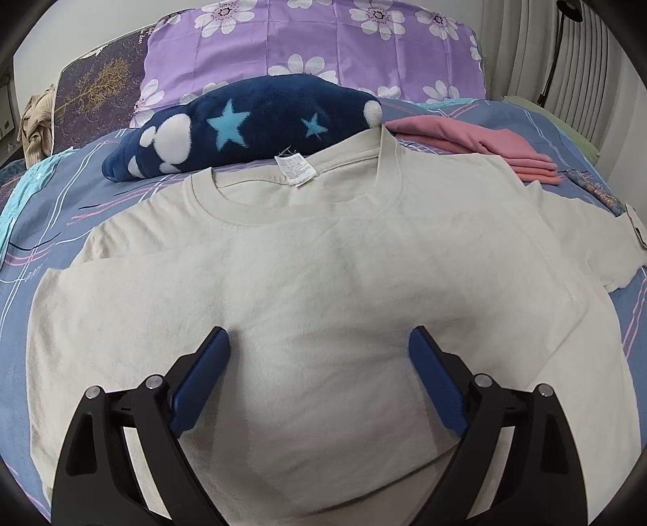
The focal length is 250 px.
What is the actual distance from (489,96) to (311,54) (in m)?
0.905

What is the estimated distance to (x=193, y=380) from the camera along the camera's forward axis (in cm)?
7.2

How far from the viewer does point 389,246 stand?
5.69 inches

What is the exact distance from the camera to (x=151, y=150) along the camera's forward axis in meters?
0.236

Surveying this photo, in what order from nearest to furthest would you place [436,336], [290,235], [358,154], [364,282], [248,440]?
[248,440] → [436,336] → [364,282] → [290,235] → [358,154]

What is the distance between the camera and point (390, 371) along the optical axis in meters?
0.096

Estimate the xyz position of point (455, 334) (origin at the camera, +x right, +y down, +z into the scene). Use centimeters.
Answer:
(6.7, 3.5, 10.7)

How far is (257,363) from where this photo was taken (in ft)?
0.320

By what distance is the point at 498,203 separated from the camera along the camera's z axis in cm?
17.8

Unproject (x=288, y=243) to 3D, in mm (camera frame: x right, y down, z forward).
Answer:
(-18, -12, 143)

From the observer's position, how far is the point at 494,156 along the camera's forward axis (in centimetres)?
20.3

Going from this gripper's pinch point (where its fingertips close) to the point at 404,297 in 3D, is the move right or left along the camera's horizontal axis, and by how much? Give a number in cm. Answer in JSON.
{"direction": "right", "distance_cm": 4.3}

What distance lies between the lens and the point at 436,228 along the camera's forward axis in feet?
0.515

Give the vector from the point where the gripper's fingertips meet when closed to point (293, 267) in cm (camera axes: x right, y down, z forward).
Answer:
(-1.4, -3.3, 0.1)

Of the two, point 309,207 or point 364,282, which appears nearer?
point 364,282

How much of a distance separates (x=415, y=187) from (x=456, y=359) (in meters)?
0.153

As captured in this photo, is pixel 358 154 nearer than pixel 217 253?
No

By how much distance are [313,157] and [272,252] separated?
0.106m

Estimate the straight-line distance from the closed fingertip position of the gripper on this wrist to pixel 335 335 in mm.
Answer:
25

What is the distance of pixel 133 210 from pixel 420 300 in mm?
231

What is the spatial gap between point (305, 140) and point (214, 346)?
202 mm

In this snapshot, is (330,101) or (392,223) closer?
(392,223)

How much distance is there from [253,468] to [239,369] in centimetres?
4.3

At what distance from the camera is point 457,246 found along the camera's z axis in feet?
0.479

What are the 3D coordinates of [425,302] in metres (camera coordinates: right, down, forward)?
(0.054, 0.020, 0.119)

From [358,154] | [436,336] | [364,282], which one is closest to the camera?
[436,336]

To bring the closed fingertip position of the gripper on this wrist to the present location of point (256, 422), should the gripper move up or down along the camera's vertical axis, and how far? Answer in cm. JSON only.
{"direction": "down", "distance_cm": 2.7}
